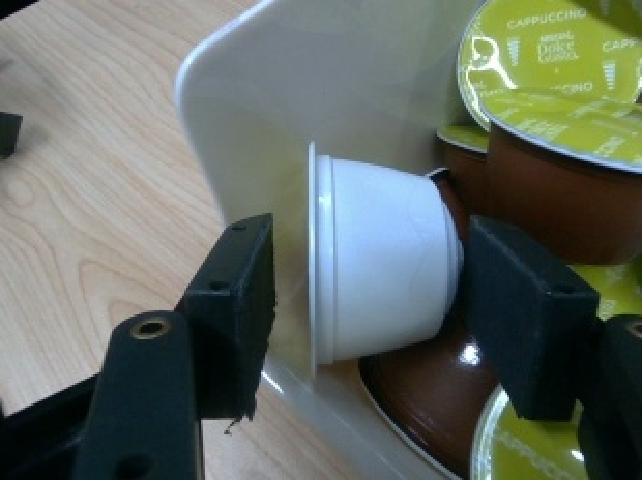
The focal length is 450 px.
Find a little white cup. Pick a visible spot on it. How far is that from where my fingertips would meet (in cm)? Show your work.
Where the fingertips would meet: pixel (360, 257), depth ≈ 11.2 cm
Little white cup: pixel (384, 257), depth ≈ 8.7 cm
Ahead = object depth − fingertip depth = 8.7 − 11.2 = -2.5 cm
Right of the fingertips ≈ 0.3 cm
Down from the fingertips ≈ -0.1 cm
Total distance = √(ahead² + right² + down²) = √((-2.5)² + 0.3² + (-0.1)²) = 2.5 cm
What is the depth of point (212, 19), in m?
0.300
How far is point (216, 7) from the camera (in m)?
0.309
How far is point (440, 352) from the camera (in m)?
0.106
